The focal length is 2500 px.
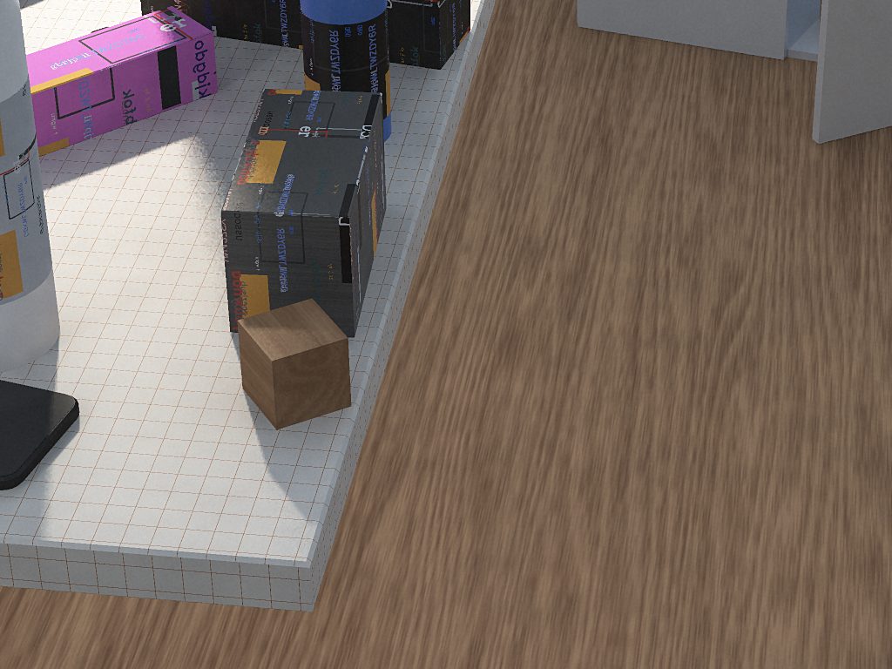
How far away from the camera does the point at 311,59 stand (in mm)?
1436

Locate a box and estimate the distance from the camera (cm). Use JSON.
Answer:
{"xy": [306, 205], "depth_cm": 126.5}

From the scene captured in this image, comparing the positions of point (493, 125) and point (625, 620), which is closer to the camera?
point (625, 620)

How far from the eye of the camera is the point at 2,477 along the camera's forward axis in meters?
1.19

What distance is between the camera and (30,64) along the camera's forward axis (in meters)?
1.47

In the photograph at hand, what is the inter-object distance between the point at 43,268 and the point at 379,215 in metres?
0.20

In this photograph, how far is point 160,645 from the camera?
7.345ft

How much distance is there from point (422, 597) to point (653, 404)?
0.38 metres

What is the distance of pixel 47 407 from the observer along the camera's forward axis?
48.67 inches

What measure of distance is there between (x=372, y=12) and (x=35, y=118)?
0.21 meters

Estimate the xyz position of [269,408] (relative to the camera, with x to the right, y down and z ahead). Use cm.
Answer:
(-8.7, 3.6, 123.1)

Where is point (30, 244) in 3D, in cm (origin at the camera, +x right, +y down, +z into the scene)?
(-20.8, -4.5, 125.4)

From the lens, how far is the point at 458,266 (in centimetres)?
276.0

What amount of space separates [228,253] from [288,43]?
0.33 meters

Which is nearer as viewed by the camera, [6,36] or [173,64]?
[6,36]

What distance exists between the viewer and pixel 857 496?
2.40 m

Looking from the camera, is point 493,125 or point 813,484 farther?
point 493,125

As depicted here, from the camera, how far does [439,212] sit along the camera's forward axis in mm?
2857
